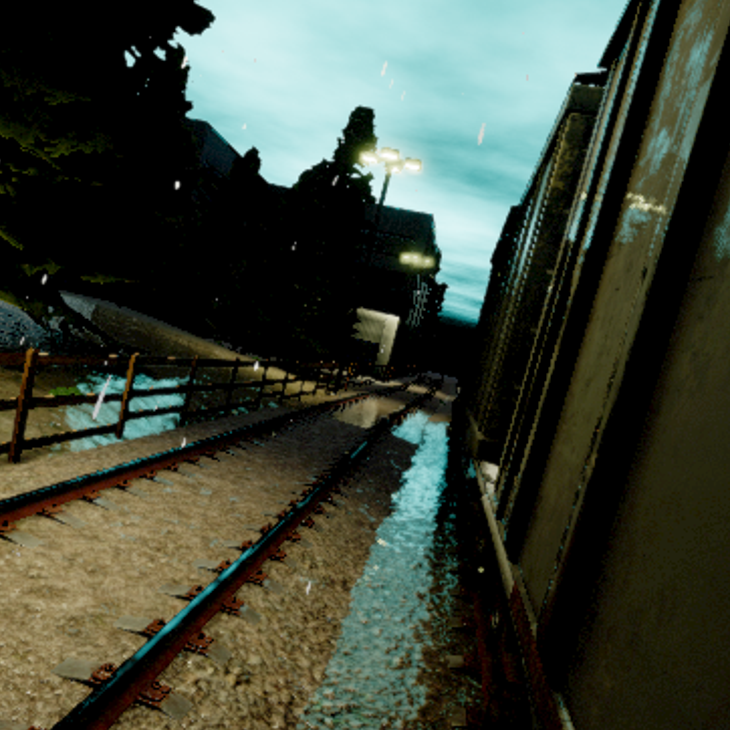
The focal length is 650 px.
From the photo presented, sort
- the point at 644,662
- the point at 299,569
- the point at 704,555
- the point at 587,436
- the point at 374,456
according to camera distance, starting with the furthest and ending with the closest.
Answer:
the point at 374,456 → the point at 299,569 → the point at 587,436 → the point at 644,662 → the point at 704,555

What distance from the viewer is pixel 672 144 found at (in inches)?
90.2

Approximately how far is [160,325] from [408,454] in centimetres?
1702

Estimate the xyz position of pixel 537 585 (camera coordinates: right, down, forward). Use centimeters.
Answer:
(61, 82, 238)

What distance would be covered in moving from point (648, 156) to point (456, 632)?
4.37m

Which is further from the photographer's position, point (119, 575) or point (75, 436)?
point (75, 436)

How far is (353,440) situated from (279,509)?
7507 millimetres

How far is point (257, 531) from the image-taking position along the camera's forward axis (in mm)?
6832

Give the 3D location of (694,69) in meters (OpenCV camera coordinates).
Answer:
(1.03, -0.93, 2.28)

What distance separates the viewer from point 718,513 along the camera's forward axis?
46.4 inches

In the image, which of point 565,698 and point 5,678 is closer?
point 565,698

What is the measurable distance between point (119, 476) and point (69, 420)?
2885 millimetres

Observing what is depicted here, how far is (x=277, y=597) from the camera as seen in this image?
5313 millimetres

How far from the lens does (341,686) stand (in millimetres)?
4311

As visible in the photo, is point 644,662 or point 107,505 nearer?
point 644,662

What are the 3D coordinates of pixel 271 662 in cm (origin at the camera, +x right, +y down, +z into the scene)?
(-67, 209, 430)

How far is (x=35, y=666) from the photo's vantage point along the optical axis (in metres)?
3.43

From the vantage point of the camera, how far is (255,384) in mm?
17076

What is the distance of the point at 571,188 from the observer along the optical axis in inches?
237

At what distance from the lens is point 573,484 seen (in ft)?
7.47

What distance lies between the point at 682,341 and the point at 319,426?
15.0 metres

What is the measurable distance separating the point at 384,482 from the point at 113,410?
4.97 m

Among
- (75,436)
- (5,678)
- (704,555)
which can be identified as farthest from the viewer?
(75,436)
